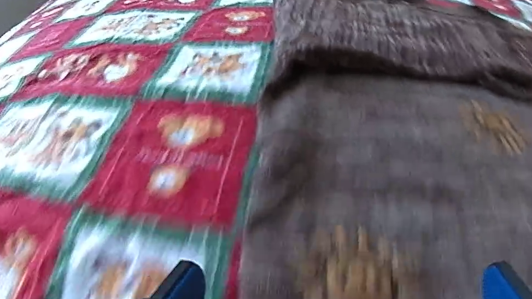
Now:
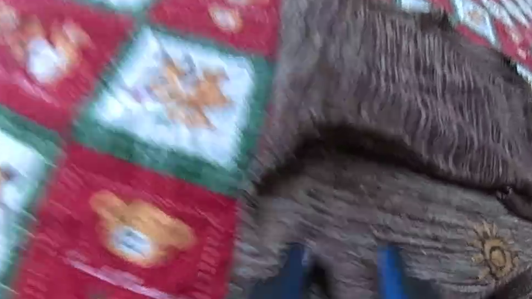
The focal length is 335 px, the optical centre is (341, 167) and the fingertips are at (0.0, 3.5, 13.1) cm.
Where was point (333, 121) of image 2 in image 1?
[311, 48]
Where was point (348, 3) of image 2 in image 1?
out of view
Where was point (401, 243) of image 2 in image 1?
[390, 116]
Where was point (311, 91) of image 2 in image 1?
[298, 42]
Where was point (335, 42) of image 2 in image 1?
[315, 20]
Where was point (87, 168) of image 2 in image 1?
[151, 110]
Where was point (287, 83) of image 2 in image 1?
[282, 46]
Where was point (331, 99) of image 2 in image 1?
[312, 43]
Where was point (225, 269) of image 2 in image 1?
[247, 140]
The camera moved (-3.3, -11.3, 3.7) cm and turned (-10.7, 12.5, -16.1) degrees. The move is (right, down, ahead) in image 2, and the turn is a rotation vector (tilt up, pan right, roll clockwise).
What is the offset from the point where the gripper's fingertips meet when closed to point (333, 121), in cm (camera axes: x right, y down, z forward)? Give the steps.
Same point in image 1: (311, 48)
Lens distortion: small
Corrected for the turn = (311, 48) rotated by (10.7, -12.5, 16.1) degrees = (278, -49)
Shift in y = -49 - 121 = -170 px
Pixels from centre = -49 - 167 = -216 px
Depth = (focal length × move down - pixels from centre × move ahead) / shift = (335 × (-11.3) - (-216) × 3.7) / (-170) = (-3785.5 - (-799.2)) / (-170) = -2986.3 / (-170) = 17.6 cm
Right of the camera = (x - centre x) × depth / focal length = (333 - 341) × 17.6 / 335 = -0.4 cm
Down from the camera = (y - centre y) × depth / focal length = (121 - 167) × 17.6 / 335 = -2.4 cm
Offset = (right, down, depth) - fingertips = (-0.4, -2.4, 17.6) - (0.0, 3.5, 13.1) = (-0.4, -5.9, 4.5) cm
Between the fingers? no
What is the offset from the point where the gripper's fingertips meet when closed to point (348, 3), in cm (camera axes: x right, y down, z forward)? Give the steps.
Same point in image 1: out of view, so can't triangulate
Depth ≈ 24.7 cm
Right of the camera ≈ 0.6 cm
Down from the camera ≈ -13.2 cm
Offset = (right, down, depth) - fingertips = (0.6, -13.2, 24.7) - (0.0, 3.5, 13.1) = (0.6, -16.7, 11.6) cm
Between the fingers? no
